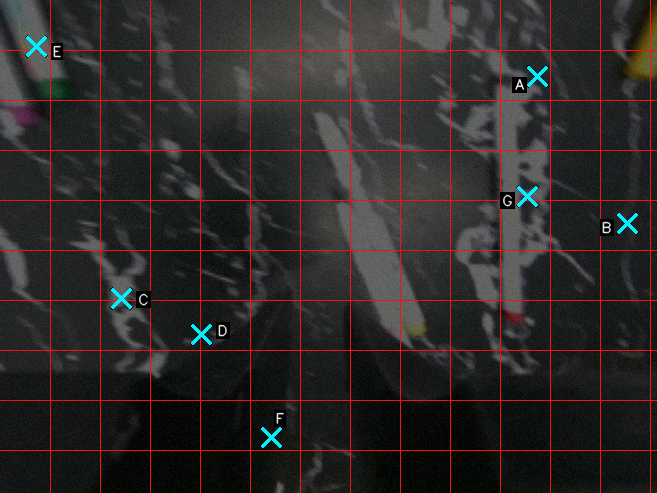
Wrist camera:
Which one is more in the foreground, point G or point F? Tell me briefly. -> I'd say point F.
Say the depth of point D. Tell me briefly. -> Somewhere near 21.7 cm.
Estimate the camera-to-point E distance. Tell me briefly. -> Roughly 15.9 cm from the viewpoint.
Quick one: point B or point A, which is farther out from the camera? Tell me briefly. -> Point B is more distant.
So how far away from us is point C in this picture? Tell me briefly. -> Around 20.5 cm.
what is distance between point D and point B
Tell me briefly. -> That's roughly 24.9 cm.
